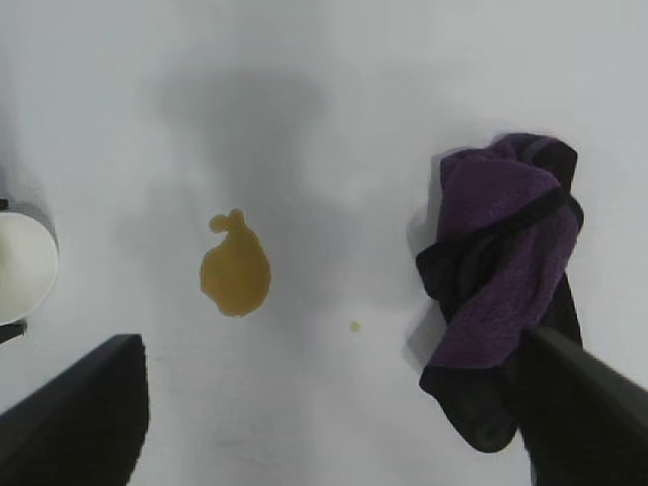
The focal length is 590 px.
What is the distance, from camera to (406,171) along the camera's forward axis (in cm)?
29.4

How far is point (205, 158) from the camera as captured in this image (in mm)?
331

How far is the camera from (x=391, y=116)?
29.7cm

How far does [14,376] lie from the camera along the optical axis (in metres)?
0.367

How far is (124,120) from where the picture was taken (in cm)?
35.0

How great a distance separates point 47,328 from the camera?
36.1 centimetres

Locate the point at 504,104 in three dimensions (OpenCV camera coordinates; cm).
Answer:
(8.6, -6.6, 28.0)

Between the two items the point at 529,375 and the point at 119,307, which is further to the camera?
the point at 119,307

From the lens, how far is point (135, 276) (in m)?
0.343

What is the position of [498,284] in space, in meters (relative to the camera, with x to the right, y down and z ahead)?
(0.073, 0.017, 0.248)

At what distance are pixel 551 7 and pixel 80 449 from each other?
0.273 meters

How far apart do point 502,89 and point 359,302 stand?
0.409 feet

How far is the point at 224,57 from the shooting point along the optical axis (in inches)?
13.00

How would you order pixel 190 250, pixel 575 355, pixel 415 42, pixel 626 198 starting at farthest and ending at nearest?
pixel 190 250 → pixel 415 42 → pixel 626 198 → pixel 575 355

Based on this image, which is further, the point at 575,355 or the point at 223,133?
the point at 223,133

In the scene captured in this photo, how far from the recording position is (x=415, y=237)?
0.956 feet

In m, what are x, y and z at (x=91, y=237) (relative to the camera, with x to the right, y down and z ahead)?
(-0.140, -0.003, 0.354)

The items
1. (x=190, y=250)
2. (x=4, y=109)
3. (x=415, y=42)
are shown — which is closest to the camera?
(x=415, y=42)

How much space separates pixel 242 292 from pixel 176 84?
5.04 inches

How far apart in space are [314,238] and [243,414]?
0.333ft

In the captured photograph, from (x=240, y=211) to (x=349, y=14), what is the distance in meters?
0.120

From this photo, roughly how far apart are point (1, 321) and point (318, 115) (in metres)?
0.225

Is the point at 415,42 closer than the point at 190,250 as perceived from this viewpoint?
Yes
